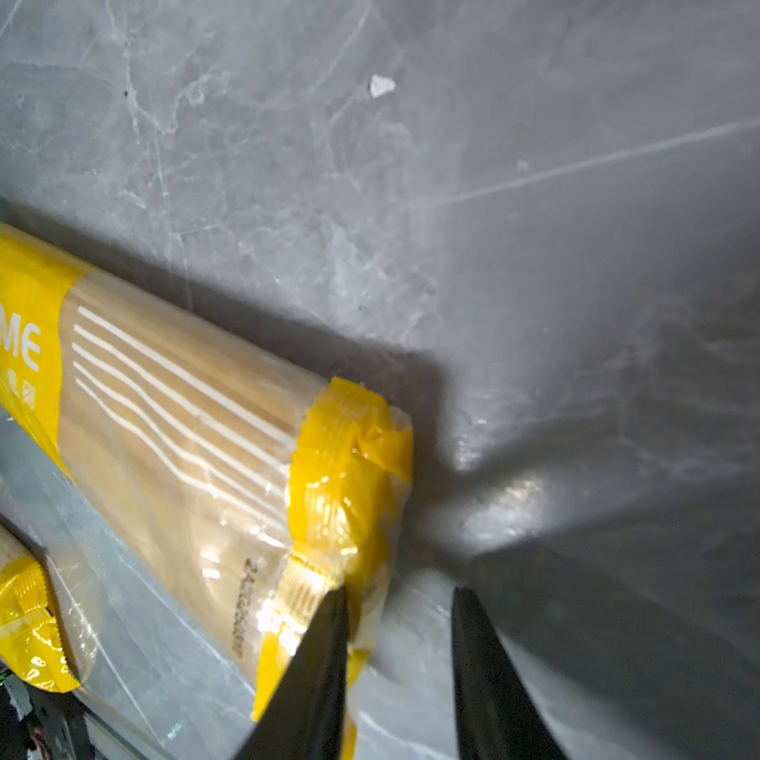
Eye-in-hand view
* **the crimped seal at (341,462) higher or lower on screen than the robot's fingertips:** Higher.
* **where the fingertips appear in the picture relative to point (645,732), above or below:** Above.
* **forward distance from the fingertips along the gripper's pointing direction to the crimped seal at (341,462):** 6 mm.
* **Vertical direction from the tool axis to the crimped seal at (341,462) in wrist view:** Up.
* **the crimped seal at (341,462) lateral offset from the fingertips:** Left 10 mm.
